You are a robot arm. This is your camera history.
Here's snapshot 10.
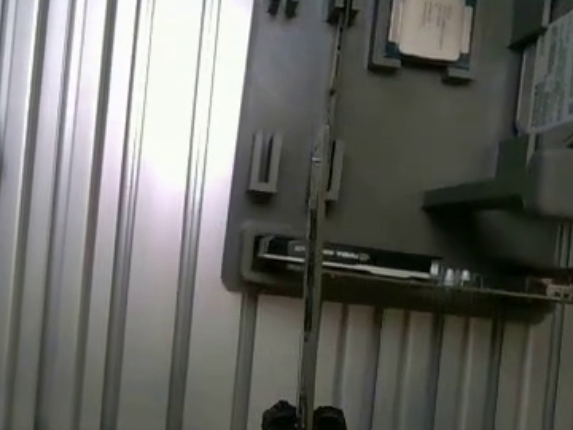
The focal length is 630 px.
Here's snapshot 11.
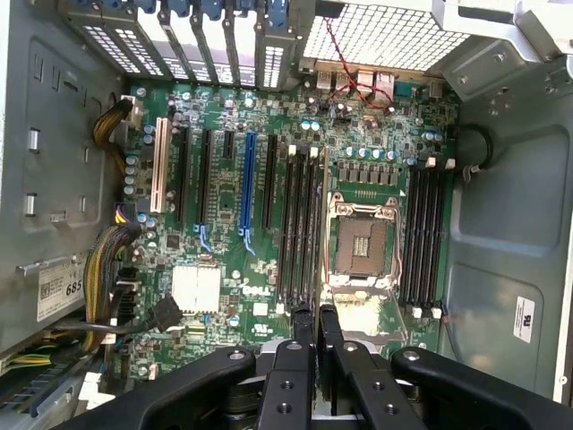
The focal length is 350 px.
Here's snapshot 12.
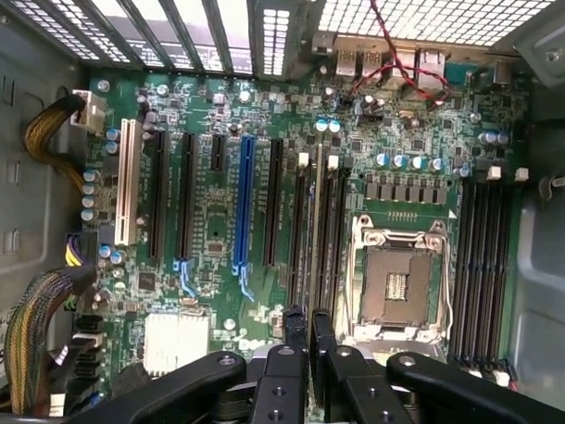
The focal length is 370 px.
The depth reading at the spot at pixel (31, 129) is 7 inches.
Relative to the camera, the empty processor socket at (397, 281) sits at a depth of 11 inches.
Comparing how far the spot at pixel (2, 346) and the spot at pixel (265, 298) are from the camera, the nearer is the spot at pixel (2, 346).
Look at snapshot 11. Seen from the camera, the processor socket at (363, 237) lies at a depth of 14 inches.
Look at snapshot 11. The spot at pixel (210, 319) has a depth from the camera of 13 inches.
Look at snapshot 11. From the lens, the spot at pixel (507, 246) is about 11 inches away.
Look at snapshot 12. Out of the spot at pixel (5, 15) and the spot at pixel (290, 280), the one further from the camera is the spot at pixel (290, 280).
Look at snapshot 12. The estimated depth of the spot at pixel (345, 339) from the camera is 10 inches.
